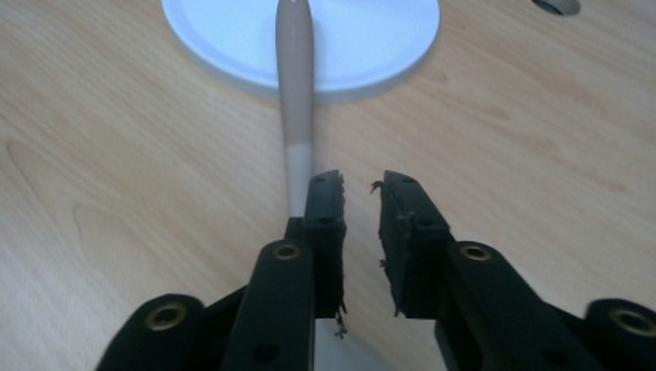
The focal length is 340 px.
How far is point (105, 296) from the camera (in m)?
0.154
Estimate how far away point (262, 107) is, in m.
0.213
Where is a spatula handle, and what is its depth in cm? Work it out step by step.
Location: (296, 85)
Opposite edges: (280, 108), (313, 107)
Size in pixels = sqrt((313 - 280)^2 + (108 - 107)^2) = 33 px
True size: about 1.9 cm
Distance from the camera = focal length * true size / size in pixels = 340 * 1.9 / 33 = 19.6 cm
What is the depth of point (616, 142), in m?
0.232
